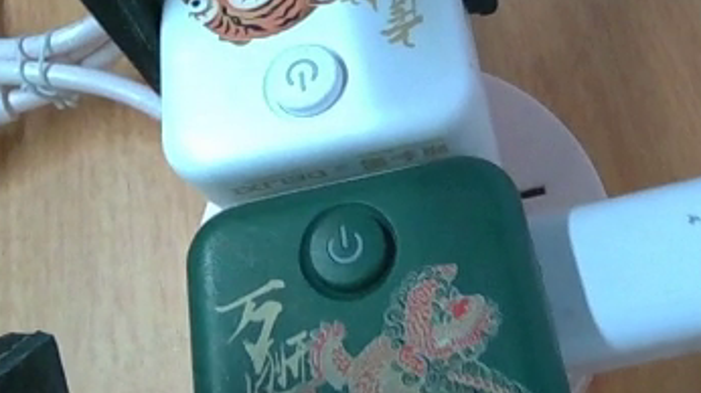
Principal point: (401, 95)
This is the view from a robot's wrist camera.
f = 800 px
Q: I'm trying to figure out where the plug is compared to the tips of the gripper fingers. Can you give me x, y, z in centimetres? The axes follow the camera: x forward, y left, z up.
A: (3.7, -4.7, 0.6)
